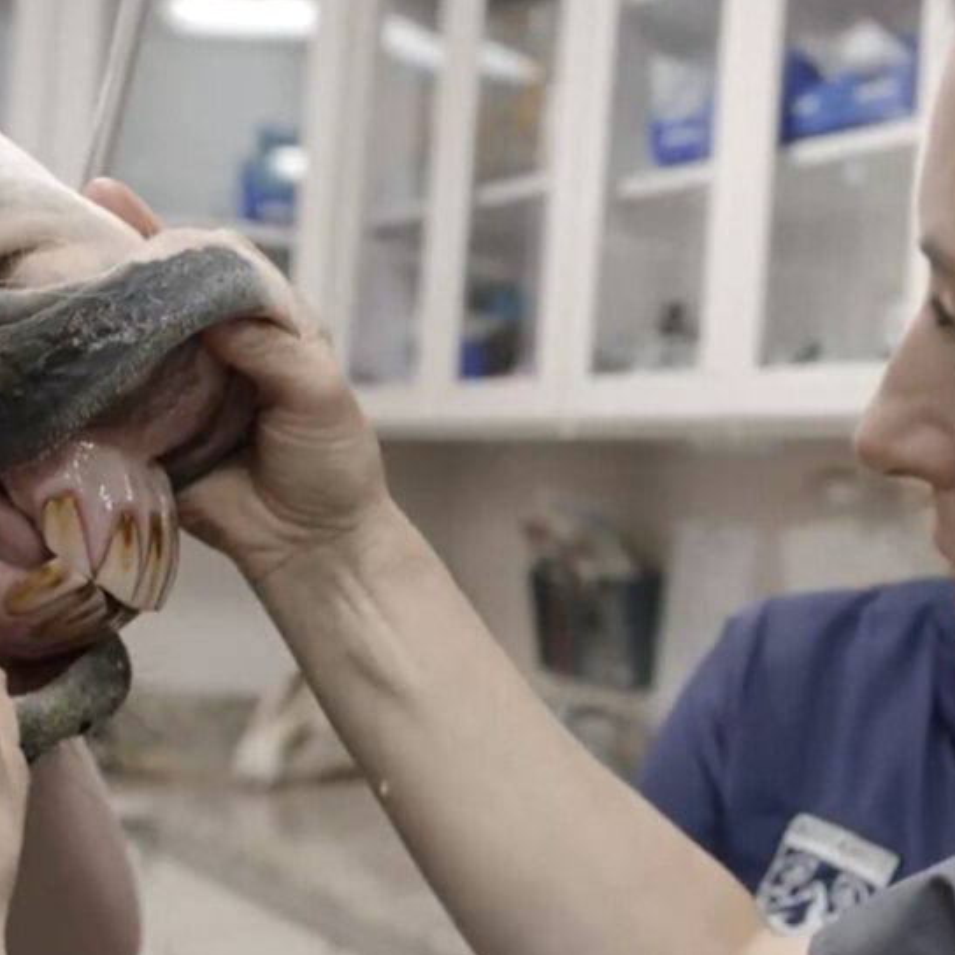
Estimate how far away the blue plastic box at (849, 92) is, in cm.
143.4
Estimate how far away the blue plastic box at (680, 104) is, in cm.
162.5
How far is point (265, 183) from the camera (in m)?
2.033
